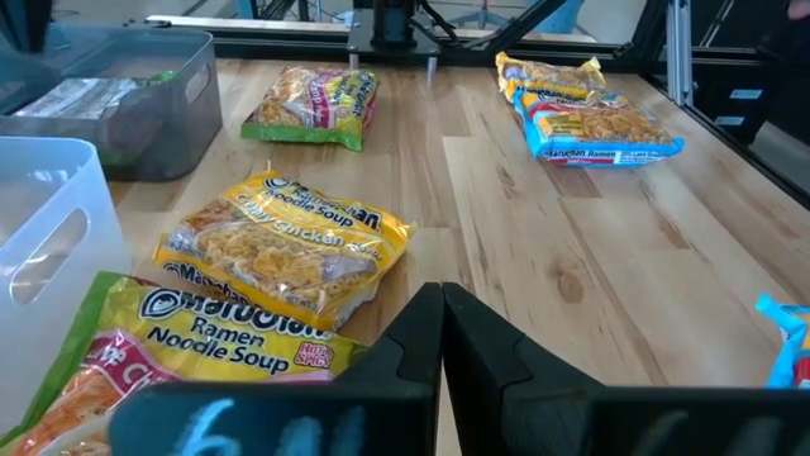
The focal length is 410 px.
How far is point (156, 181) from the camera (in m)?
0.342
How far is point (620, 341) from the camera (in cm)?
24.7
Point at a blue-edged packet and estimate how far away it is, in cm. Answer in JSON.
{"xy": [598, 133], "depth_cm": 37.5}
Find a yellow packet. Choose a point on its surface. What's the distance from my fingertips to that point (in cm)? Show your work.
Where the fingertips would meet: pixel (445, 303), depth ~ 11.0 cm
Yellow packet: pixel (561, 84), depth ~ 46.1 cm
Ahead = object depth - fingertip depth = 46.1 - 11.0 = 35.1 cm
Right of the fingertips ~ 16.3 cm
Down from the fingertips ~ -18.5 cm
Distance = sqrt(ahead**2 + right**2 + down**2) = sqrt(35.1**2 + 16.3**2 + (-18.5)**2) = 42.9 cm
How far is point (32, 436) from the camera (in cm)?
15.7
